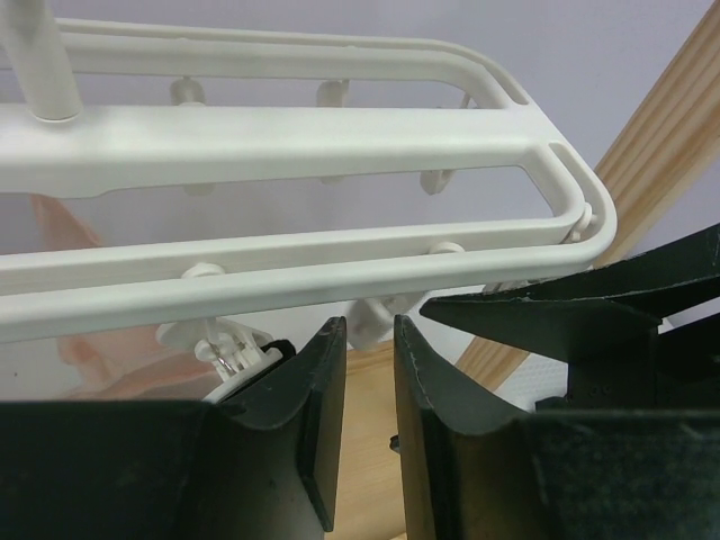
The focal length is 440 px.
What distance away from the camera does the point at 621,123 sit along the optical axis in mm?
657

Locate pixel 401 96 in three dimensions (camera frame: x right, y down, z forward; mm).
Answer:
(40, -199, 499)

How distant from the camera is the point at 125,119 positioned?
128mm

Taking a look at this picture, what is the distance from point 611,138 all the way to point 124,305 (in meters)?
0.754

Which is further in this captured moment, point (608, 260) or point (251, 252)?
point (608, 260)

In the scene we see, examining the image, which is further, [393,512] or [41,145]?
[393,512]

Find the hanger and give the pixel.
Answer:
(338, 135)

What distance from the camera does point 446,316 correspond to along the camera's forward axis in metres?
0.195

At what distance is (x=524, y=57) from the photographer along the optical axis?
0.511m

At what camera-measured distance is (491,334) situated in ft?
0.646

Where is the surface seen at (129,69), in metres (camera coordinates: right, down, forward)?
(-0.090, -0.077, 0.166)

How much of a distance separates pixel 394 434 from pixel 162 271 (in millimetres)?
503

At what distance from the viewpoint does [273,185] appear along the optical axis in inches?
21.11

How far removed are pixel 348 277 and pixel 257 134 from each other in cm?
5.9

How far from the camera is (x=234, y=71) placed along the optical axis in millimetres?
176

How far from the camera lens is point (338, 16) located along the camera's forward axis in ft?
1.335

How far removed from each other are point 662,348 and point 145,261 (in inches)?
6.96

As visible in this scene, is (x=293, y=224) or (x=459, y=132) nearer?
(x=459, y=132)
